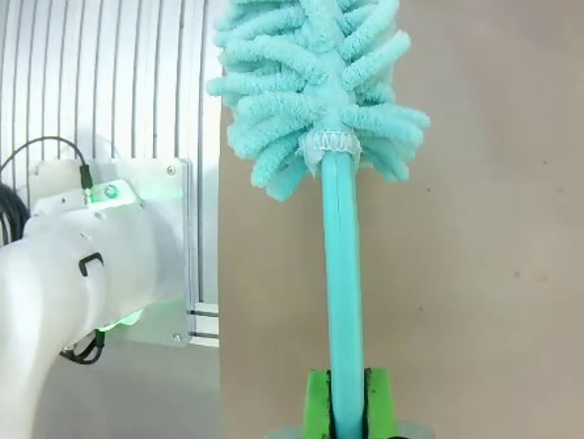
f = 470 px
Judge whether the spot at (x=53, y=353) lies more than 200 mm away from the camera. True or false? True
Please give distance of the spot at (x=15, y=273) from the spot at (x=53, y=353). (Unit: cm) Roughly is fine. Roughly 7 cm
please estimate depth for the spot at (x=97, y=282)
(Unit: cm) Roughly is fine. Roughly 42 cm
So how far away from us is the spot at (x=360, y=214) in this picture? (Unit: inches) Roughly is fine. Roughly 15 in
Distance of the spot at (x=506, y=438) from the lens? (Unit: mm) Roughly 395 mm
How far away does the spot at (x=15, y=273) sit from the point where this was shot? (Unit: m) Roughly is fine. Roughly 0.35 m
